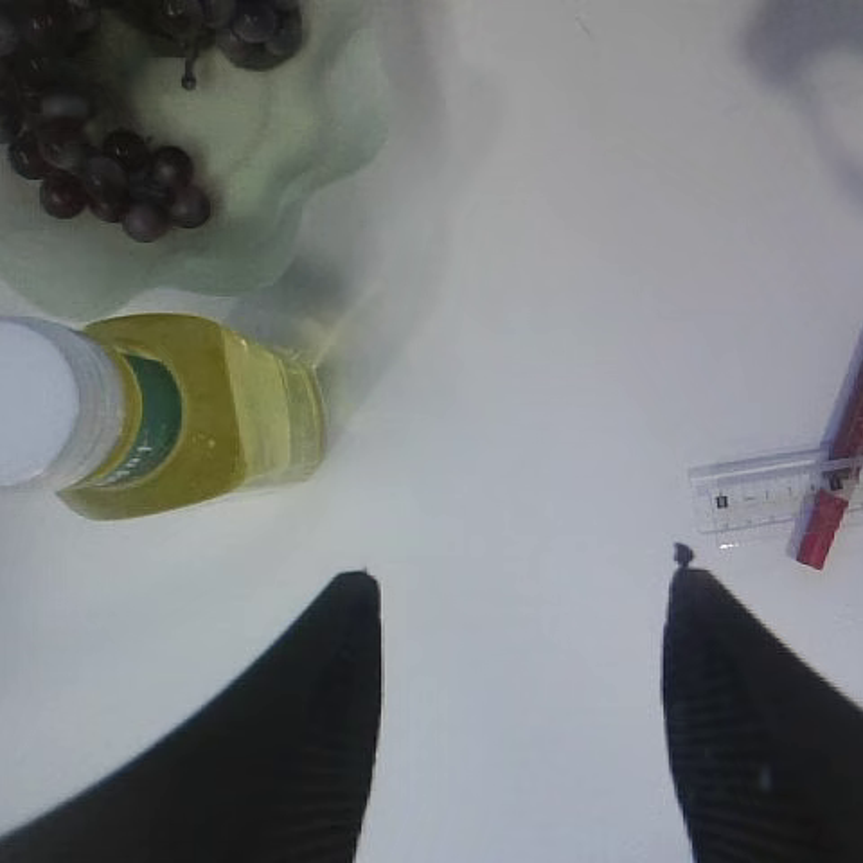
If the gripper moves 5 cm straight forward, do its fingertips overshoot the position level with the bottle at (137, 414)?
[1] Yes [2] No
Answer: [2] No
Does the bottle at (137, 414) lie to the right of the gripper in the frame?
[1] No [2] Yes
Answer: [1] No
